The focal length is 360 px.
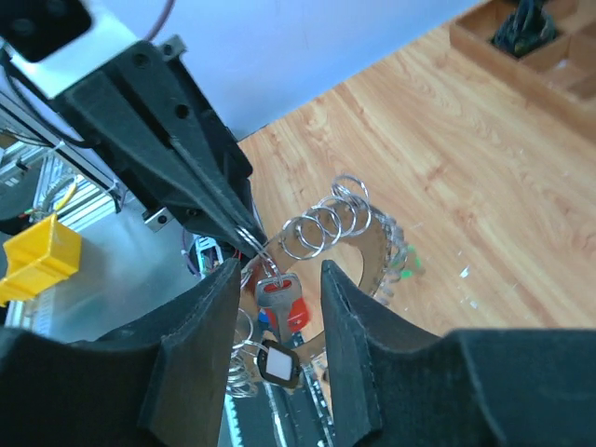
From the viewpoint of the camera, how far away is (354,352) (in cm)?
7.0

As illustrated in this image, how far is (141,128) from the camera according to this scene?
183 millimetres

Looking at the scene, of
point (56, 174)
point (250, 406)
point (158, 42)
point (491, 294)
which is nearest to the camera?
point (491, 294)

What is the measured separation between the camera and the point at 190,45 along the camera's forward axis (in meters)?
0.675

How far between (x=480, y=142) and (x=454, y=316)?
0.275 metres

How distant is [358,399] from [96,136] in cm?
19.2

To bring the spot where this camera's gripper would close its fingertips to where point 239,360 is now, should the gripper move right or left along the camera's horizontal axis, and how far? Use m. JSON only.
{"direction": "left", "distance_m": 0.024}

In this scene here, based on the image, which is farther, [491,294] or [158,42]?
[158,42]

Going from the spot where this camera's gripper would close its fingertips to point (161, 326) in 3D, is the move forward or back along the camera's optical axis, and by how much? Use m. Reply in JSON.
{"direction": "back", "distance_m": 0.069}

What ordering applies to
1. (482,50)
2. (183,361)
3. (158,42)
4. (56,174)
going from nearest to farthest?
(183,361) → (482,50) → (158,42) → (56,174)

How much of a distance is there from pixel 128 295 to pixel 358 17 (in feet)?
2.322

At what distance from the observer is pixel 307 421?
1.419 feet

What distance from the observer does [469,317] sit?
16.72 inches

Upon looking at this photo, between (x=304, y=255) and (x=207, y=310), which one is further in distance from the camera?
(x=304, y=255)

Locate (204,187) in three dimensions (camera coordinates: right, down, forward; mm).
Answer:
(-45, -17, 181)

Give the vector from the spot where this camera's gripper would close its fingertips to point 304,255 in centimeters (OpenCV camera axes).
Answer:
(1.1, -0.2, 3.6)

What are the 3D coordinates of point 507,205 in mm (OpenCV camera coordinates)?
(284, -21, 479)

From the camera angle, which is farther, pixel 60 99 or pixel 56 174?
pixel 56 174

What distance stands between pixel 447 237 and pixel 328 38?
19.48 inches

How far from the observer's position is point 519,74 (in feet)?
1.785

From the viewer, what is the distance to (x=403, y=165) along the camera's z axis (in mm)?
580

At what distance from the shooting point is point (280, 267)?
7.20 inches

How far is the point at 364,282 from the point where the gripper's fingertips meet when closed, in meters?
0.084

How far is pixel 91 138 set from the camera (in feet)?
0.642

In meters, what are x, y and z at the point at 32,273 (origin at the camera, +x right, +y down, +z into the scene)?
(-0.516, 0.102, 0.703)

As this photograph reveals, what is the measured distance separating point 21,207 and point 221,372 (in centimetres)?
118.7

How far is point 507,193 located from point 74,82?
505 mm
